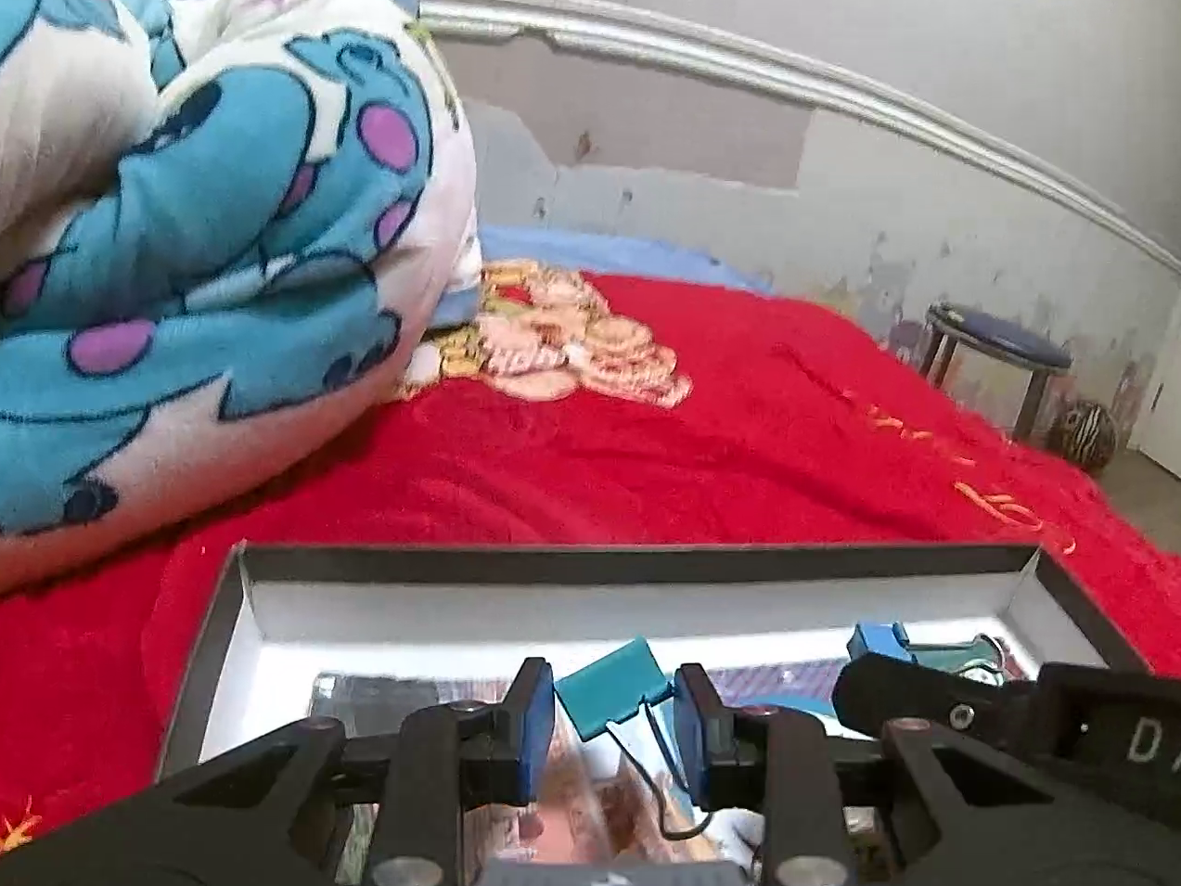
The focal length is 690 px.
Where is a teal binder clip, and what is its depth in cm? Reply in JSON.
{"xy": [612, 686], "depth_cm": 15.0}
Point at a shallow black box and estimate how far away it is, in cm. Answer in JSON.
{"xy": [622, 562], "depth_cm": 22.3}
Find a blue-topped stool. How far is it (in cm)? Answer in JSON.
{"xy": [1001, 349], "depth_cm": 103.8}
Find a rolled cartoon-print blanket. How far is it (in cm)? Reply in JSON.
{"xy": [158, 245], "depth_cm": 20.4}
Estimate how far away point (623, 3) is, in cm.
88.1
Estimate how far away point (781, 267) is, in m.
1.248
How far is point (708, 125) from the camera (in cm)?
104.6
